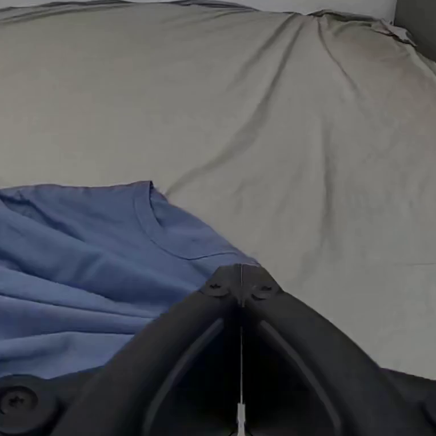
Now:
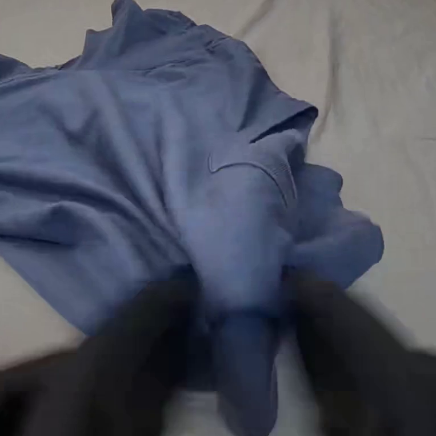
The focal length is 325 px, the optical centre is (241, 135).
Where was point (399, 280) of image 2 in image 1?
hidden
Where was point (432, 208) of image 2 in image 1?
[407, 331]
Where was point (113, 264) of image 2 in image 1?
hidden
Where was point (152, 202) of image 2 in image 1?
hidden
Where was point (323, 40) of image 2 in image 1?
[317, 156]
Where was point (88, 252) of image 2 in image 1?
hidden
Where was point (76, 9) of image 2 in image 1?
[74, 88]
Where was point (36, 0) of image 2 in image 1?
[31, 64]
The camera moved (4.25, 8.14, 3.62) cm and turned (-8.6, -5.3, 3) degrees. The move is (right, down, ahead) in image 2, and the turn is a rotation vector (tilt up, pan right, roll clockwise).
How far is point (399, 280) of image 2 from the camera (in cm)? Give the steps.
In image 1: hidden, so can't triangulate
Depth by eye ≈ 17.9 cm
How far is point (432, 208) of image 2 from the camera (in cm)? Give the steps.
In image 1: (407, 331)
Lens distortion: too large to triangulate
Depth by eye ≈ 21.6 cm
